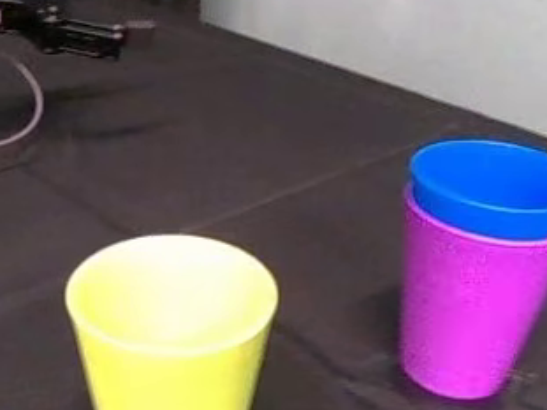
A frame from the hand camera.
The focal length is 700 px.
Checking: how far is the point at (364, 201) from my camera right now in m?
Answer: 0.449 metres
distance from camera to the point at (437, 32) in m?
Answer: 0.927 metres
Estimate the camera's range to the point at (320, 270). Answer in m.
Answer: 0.375 metres
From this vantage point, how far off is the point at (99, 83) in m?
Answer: 0.621 metres
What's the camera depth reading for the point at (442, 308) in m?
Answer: 0.273 metres
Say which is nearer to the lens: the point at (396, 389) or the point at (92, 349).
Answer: the point at (92, 349)
